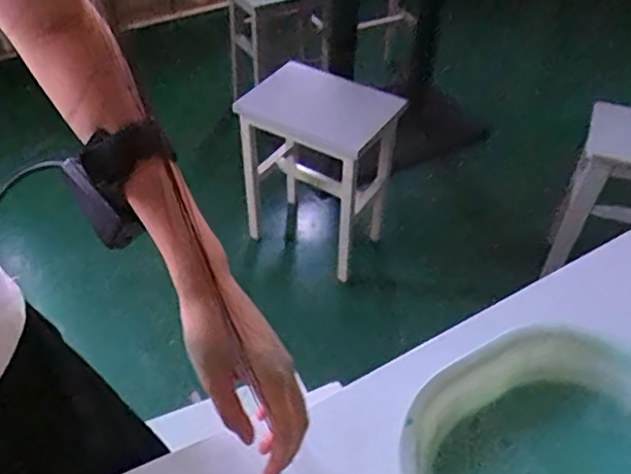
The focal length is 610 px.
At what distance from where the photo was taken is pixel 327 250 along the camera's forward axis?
5.466 feet

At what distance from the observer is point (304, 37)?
1.939 meters

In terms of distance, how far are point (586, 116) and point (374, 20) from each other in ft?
2.623

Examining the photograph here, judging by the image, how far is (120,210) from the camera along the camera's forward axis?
40.6 centimetres

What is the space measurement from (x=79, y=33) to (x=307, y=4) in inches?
65.25

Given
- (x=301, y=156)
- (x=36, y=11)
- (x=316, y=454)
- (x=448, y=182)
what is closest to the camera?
(x=36, y=11)

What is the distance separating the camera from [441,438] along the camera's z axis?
0.457m

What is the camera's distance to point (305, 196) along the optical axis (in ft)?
5.595

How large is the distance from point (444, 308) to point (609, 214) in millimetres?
451

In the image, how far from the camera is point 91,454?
1.650 ft

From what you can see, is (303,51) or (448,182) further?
(303,51)

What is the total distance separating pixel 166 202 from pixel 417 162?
1.494 meters

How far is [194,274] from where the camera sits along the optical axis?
39.1cm

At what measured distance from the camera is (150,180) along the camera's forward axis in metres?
0.390

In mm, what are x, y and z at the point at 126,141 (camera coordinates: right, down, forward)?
(-121, -61, 387)

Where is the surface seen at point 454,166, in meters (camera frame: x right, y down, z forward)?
(0.381, -0.194, 1.696)

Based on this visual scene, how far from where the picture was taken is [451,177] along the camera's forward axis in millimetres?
1686

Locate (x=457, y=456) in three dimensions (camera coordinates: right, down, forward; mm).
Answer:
(105, 163, 458)

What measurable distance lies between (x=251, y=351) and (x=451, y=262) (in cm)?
129.9

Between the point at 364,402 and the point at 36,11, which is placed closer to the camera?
the point at 36,11

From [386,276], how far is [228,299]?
4.230 feet

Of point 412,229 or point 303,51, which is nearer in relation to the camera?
point 412,229

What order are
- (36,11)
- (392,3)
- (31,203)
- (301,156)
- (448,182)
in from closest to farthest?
(36,11), (31,203), (301,156), (448,182), (392,3)
